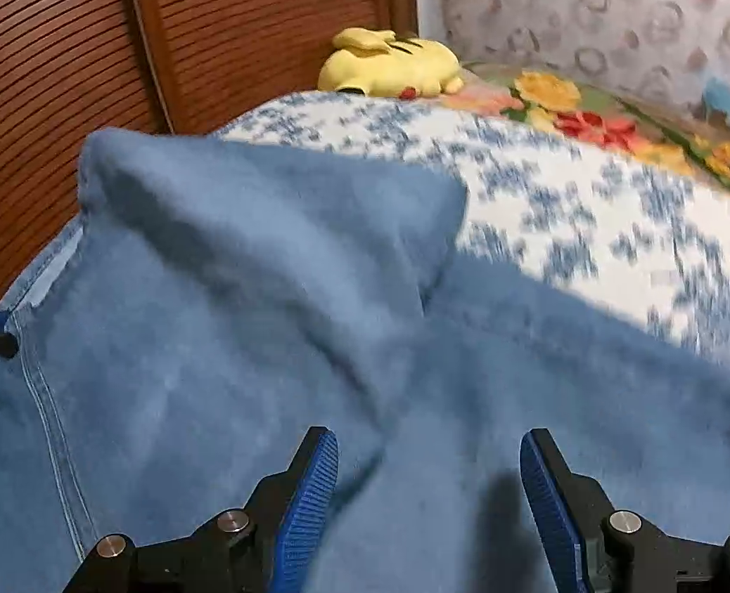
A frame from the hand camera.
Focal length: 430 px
Quick one: depth of the point at x=511, y=383 (cm)?
I'd estimate 15.2 centimeters.
Say whether the point at x=119, y=43 is located less than 100 centimeters from the camera that shot this.
Yes.
Is it the point at x=727, y=137 or the point at x=479, y=571 that's closer to the camera?
The point at x=479, y=571, I think.
I want to know how far the point at x=199, y=496 is from the camera. (in cm)
13.0 centimeters or so.
How far is the point at x=624, y=402 from me, looking through this camera (cm)?
It's 14.0 centimeters away.
Please report the distance between the lens and the point at x=518, y=587. (in cm)
The point at x=518, y=587 sits about 10.2 centimeters away.
